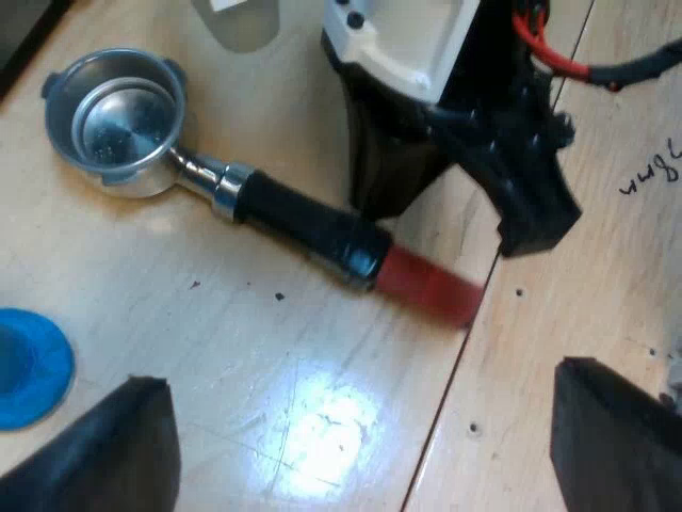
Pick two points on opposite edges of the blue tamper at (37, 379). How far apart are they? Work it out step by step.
True size: about 4.4 cm
Edges: (37, 314), (37, 421)
Size in pixels = 421 - 314 = 107 px
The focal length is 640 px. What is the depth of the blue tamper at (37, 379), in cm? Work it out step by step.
Distance = focal length * true size / size in pixels = 640 * 4.4 / 107 = 26.3 cm
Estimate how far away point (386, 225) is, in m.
0.32
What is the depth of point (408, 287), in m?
0.28
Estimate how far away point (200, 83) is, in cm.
33.2
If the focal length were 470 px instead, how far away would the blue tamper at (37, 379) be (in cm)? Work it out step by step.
Distance = focal length * true size / size in pixels = 470 * 4.4 / 107 = 19.3 cm
